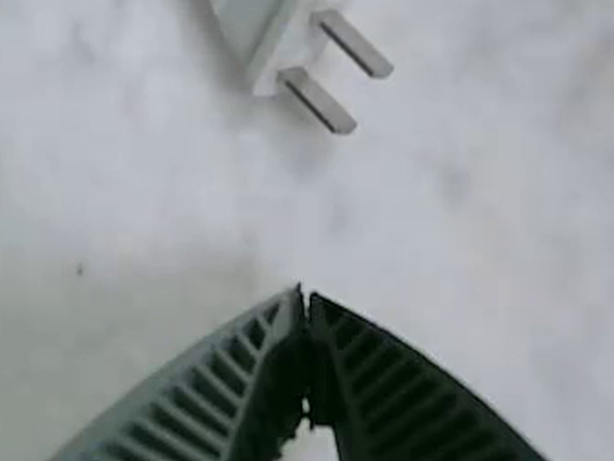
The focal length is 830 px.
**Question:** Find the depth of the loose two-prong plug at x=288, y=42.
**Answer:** 12.4 cm

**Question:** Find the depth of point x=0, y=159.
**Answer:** 14.1 cm

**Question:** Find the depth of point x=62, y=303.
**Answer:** 14.0 cm

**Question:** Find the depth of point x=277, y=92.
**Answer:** 13.4 cm

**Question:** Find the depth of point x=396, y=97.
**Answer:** 13.8 cm

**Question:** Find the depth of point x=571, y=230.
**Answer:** 13.5 cm

